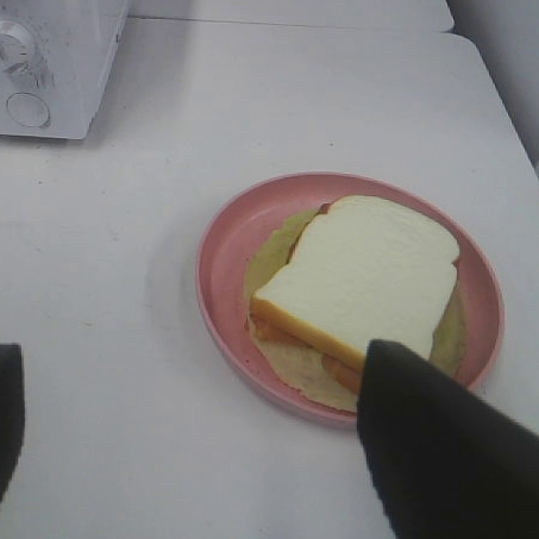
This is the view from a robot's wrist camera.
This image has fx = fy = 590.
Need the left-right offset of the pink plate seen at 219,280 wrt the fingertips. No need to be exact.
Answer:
26 millimeters right.
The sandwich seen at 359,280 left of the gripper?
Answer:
No.
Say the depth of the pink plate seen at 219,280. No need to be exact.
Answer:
435 millimeters.
